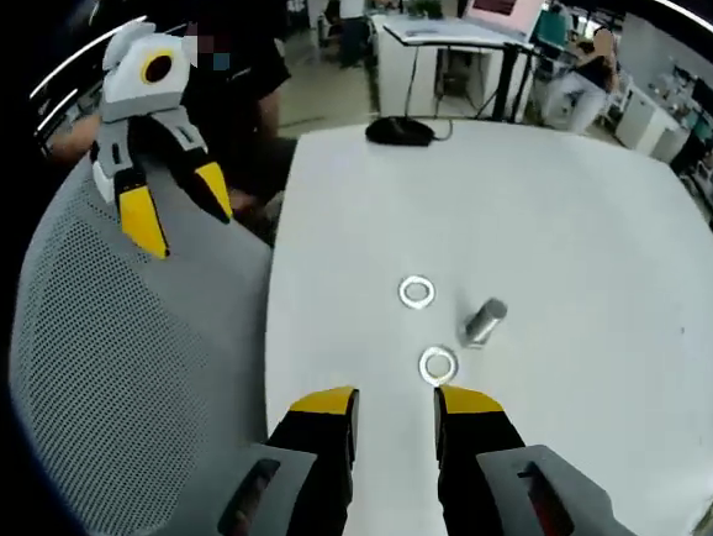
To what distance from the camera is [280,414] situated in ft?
0.687

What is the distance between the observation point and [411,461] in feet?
0.571

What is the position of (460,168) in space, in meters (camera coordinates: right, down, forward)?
(0.150, -0.147, 0.342)

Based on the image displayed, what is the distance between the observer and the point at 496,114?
23.83 inches

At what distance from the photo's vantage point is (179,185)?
15.6cm

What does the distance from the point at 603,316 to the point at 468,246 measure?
198mm

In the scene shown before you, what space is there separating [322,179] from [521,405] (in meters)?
0.370

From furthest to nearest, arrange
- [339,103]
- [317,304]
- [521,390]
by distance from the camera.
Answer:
[339,103] → [317,304] → [521,390]

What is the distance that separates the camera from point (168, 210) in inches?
7.59

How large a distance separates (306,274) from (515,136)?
1.466ft

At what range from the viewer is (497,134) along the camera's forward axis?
390 mm

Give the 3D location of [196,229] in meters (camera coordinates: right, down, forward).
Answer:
(-0.161, -0.039, 0.224)

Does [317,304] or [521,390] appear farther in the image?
[317,304]

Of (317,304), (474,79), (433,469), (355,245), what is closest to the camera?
(433,469)

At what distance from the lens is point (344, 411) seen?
0.269 ft

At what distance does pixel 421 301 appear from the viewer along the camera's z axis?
0.248m

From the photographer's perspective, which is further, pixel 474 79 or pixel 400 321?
pixel 474 79

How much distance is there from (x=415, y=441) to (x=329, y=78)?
11.590 ft

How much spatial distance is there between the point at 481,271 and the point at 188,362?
304 millimetres

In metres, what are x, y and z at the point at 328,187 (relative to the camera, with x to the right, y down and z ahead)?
(-0.040, -0.112, 0.351)

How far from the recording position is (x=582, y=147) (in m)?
0.368

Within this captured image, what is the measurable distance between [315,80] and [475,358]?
3488mm

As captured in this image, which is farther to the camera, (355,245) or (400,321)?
(355,245)
